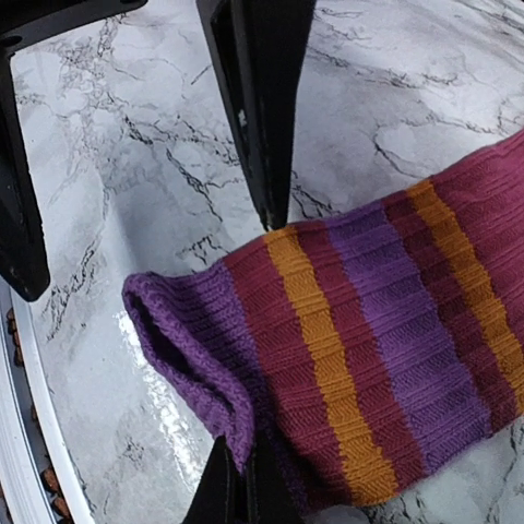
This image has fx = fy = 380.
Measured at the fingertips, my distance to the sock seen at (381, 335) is 0.051 m.
